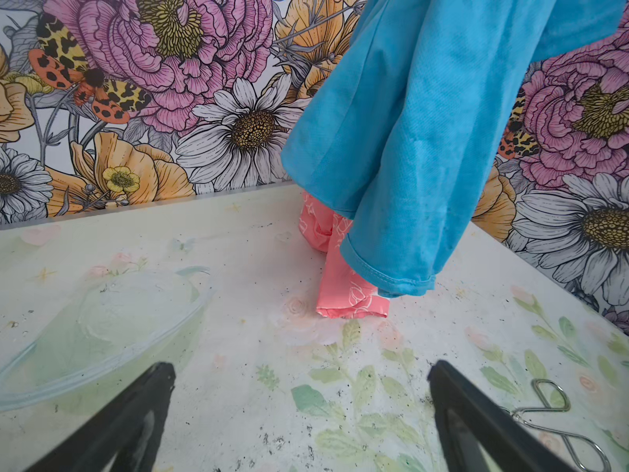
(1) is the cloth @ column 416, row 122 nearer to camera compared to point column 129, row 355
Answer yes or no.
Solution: yes
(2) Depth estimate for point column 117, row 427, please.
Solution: around 6.4 centimetres
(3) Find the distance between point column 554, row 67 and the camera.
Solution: around 59.7 centimetres
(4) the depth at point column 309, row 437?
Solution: around 31.2 centimetres
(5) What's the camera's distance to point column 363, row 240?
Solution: around 24.2 centimetres
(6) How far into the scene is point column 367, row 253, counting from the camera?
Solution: around 23.8 centimetres
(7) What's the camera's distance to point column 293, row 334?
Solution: around 39.8 centimetres
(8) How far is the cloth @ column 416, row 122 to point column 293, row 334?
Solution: around 31.3 centimetres
